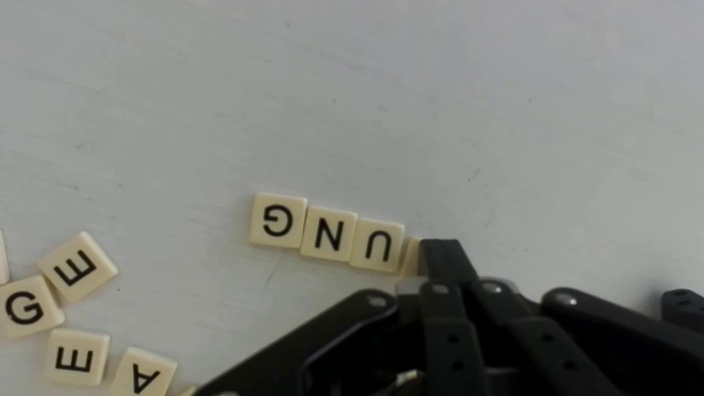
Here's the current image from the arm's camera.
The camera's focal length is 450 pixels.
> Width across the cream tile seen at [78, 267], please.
2.0 cm
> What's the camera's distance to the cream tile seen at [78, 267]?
15.5 cm
